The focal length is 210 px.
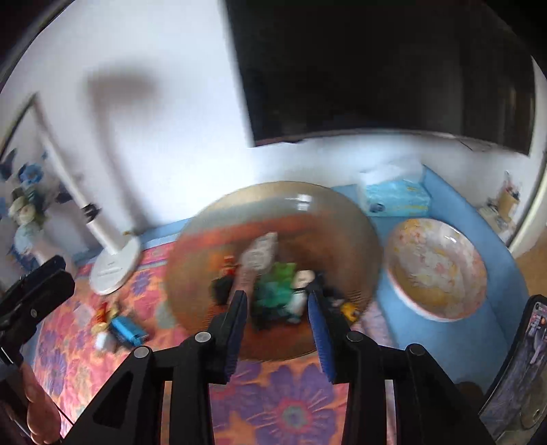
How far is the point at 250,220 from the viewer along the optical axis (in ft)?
1.153

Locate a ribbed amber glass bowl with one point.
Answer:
(274,205)

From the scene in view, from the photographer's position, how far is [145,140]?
1.003ft

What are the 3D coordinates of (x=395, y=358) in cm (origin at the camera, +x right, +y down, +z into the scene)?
(4.7, 4.6, 6.4)

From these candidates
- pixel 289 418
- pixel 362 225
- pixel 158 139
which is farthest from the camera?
pixel 158 139

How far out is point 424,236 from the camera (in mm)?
296

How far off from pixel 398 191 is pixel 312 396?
340 millimetres

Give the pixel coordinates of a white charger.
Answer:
(103, 339)

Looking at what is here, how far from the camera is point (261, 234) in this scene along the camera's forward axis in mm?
352

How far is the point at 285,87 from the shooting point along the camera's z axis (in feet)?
0.682

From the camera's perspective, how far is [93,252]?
1.396ft

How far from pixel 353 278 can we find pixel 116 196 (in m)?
0.496

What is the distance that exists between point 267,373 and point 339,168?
393 millimetres

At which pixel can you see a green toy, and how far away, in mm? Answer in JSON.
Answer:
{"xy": [277, 284], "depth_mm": 253}

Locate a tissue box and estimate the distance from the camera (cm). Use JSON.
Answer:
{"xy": [397, 199], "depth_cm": 32.1}

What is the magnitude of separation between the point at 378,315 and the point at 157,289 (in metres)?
0.341

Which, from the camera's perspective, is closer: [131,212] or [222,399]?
[222,399]

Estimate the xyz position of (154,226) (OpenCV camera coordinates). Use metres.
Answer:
(-0.292, -0.039, 0.448)

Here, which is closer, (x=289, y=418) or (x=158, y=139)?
(x=289, y=418)

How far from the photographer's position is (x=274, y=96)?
0.710 feet

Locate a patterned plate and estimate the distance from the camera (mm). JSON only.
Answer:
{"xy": [438, 270], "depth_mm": 253}

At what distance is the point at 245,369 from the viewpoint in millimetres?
212

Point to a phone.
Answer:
(513,370)
